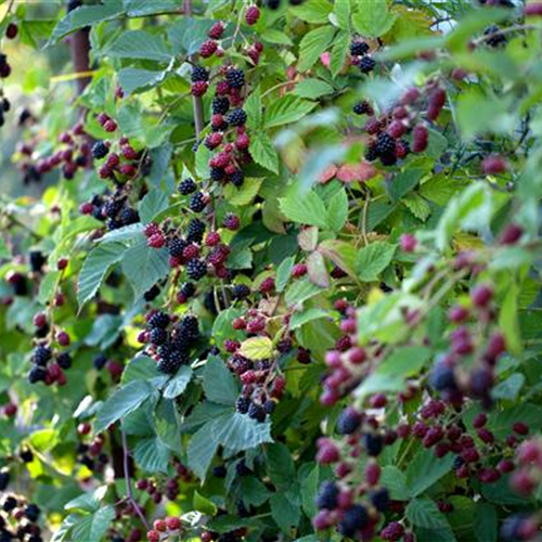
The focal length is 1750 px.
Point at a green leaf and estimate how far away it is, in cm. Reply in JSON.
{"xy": [395, 371], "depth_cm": 115.2}
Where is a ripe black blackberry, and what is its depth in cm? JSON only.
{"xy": [353, 520], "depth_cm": 123.8}
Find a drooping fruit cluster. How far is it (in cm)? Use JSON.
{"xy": [59, 158], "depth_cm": 224.6}
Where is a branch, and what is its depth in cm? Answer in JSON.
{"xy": [130, 484], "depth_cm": 188.9}
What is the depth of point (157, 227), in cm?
163.1
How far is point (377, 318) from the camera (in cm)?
117.1
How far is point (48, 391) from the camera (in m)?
2.136
